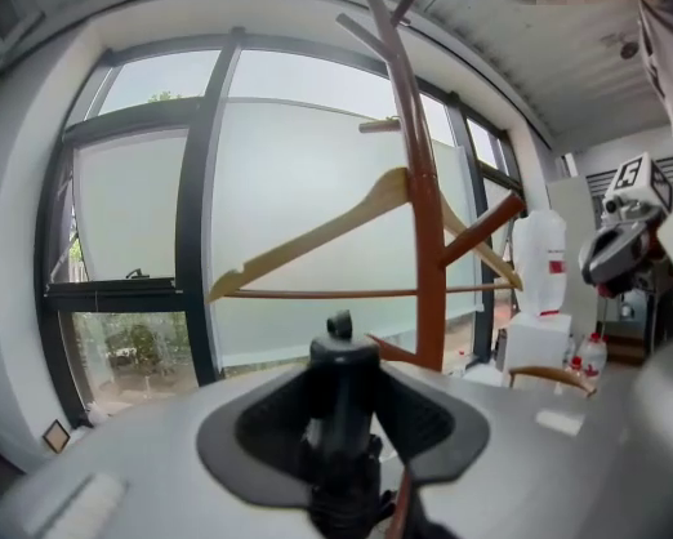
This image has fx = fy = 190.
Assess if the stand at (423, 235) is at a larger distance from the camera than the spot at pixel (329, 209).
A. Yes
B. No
B
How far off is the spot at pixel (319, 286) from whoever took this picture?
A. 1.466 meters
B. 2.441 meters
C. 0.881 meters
C
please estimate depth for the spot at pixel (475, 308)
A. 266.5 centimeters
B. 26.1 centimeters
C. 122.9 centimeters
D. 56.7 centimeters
C
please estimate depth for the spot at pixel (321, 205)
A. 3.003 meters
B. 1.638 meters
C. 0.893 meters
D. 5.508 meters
C
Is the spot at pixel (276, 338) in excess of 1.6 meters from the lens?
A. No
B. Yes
A
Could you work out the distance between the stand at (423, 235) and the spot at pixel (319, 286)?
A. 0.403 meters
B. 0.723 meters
B
